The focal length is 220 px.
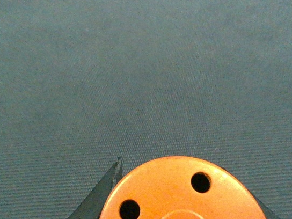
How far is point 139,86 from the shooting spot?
0.741 feet

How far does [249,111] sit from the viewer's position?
7.95 inches

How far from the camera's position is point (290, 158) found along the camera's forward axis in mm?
173

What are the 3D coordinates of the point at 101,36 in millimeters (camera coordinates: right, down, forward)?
(-58, -95, 284)

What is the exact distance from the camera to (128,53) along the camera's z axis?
0.852 feet

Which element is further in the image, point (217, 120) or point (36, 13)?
point (36, 13)

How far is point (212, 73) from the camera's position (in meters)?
0.233

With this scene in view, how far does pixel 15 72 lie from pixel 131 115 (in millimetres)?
153

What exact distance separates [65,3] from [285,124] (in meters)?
0.342

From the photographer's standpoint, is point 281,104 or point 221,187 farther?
point 281,104

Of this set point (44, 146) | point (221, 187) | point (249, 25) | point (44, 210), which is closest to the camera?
point (221, 187)

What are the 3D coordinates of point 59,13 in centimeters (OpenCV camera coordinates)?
(-13.0, -14.4, 32.6)

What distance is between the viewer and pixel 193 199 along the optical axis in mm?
65

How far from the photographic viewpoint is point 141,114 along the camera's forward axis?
20.4 cm

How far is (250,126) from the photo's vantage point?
0.628 feet

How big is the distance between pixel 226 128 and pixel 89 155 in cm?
12.2

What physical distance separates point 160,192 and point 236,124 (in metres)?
0.149
